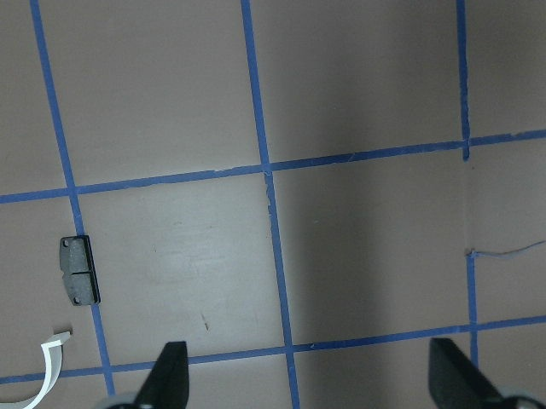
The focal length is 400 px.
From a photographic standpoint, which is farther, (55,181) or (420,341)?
(420,341)

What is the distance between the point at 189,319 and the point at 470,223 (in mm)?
375

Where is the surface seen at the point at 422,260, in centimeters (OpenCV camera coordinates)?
(18.6, 6.9, 50.0)

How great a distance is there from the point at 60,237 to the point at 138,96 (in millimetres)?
200

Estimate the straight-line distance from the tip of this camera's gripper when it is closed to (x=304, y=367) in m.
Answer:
0.395

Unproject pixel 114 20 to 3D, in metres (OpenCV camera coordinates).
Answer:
(-0.183, -0.212, 0.451)

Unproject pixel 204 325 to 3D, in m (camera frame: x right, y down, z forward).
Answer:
(-0.092, 0.155, 0.512)

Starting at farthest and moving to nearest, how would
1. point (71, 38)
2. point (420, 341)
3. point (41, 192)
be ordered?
1. point (420, 341)
2. point (41, 192)
3. point (71, 38)

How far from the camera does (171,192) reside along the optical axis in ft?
1.585

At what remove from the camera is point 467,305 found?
0.510 metres

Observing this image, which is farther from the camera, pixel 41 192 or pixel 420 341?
pixel 420 341

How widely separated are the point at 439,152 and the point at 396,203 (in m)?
0.080

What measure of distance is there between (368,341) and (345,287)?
0.080 metres

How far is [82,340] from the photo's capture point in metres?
0.514

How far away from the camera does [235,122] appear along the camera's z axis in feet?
1.543

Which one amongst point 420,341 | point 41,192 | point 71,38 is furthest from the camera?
point 420,341

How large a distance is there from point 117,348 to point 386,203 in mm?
392

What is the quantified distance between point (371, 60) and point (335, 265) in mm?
250

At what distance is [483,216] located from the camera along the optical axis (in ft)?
1.612

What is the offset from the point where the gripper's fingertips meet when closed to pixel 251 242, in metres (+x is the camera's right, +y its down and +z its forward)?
(-0.042, -0.012, 0.334)

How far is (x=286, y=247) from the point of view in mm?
496

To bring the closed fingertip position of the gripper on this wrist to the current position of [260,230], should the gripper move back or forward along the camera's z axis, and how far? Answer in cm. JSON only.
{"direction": "forward", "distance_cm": 33.2}

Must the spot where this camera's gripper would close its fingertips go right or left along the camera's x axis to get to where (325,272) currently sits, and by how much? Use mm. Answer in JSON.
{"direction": "right", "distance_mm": 51}

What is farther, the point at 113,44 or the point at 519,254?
the point at 519,254

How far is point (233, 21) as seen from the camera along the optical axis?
45.2cm

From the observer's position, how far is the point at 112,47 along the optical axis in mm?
455

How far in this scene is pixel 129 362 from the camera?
520 millimetres
